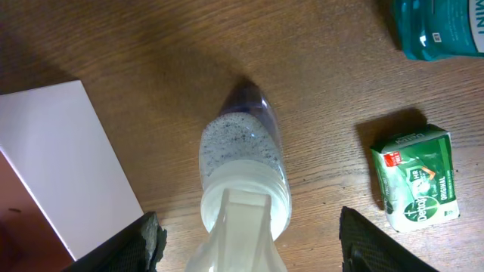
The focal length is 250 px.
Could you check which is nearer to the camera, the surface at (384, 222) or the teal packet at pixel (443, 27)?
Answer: the teal packet at pixel (443, 27)
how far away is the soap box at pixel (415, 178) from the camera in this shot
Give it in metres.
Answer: 0.198 m
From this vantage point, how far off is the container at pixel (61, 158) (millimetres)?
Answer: 190 mm
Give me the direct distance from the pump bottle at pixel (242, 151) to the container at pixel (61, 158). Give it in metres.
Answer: 0.157 m
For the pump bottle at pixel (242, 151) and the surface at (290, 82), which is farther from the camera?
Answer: the surface at (290, 82)
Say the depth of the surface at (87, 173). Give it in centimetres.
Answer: 21.2 cm
